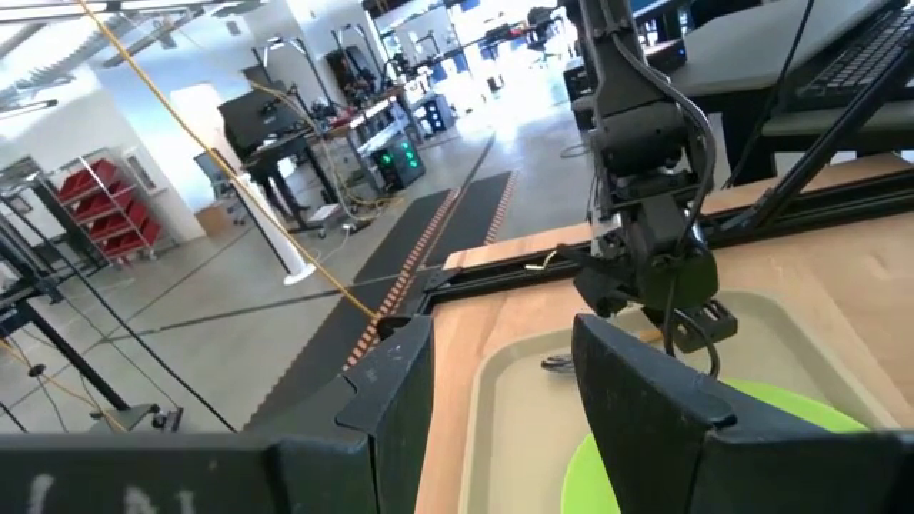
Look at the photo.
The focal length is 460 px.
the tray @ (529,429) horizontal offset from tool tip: right 0.06m
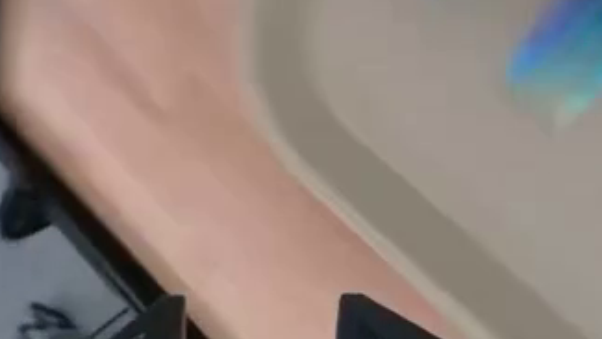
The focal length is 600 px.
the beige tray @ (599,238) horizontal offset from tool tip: right 0.12m
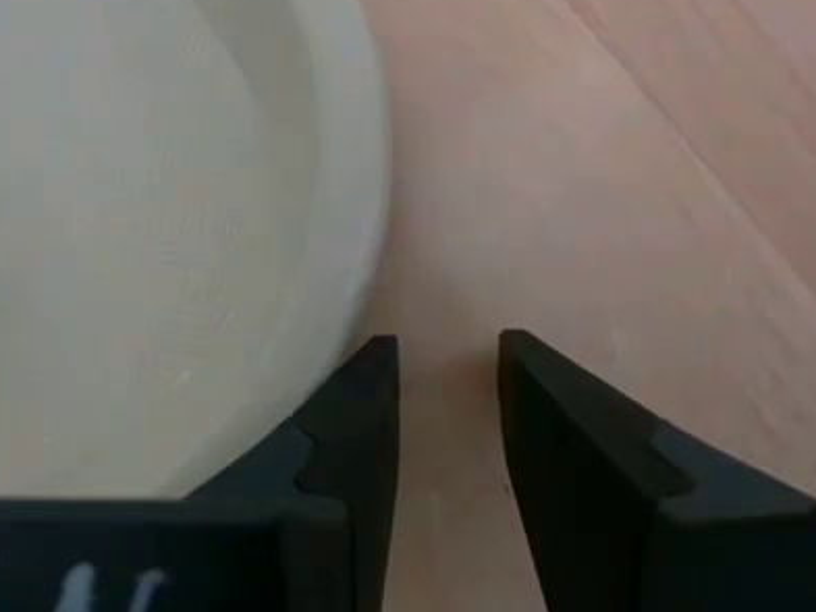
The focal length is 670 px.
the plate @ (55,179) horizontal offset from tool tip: left 0.07m
